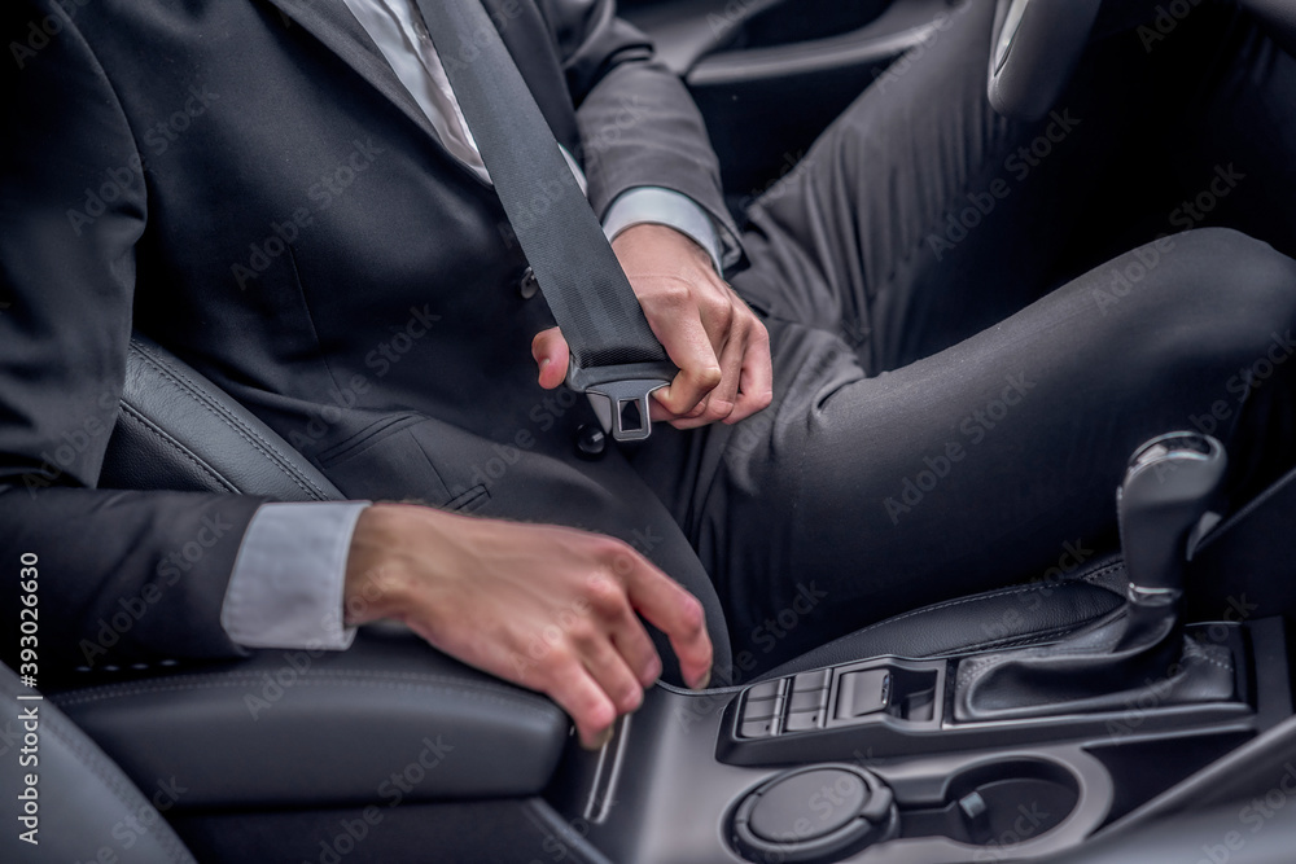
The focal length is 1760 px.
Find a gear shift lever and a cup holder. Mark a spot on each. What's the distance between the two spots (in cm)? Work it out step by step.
Gear shift lever: pixel (1147, 610), depth ≈ 84.5 cm
Cup holder: pixel (999, 803), depth ≈ 85.2 cm
Gap in the image plane ≈ 11.7 cm
Depth gap = 85.2 − 84.5 = 0.7 cm
Straight-line distance = √(gap in the image plane² + depth gap²) = √(11.7² + 0.7²) = 11.7 cm
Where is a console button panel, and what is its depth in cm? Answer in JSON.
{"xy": [836, 700], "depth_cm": 89.9}
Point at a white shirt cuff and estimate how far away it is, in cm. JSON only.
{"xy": [292, 577], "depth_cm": 85.6}
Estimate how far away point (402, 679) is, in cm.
84.5
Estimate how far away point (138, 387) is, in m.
0.93
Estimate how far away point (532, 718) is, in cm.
83.3
